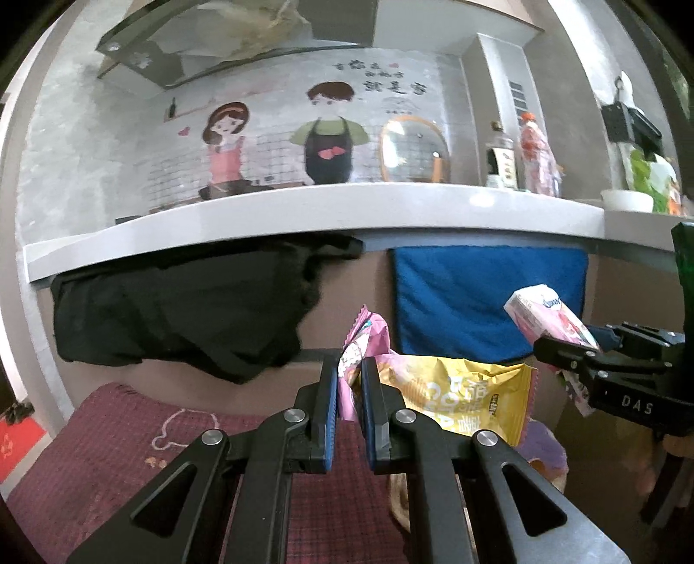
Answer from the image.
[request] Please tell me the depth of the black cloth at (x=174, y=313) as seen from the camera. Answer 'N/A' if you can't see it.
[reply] Estimated at 30.3 centimetres.
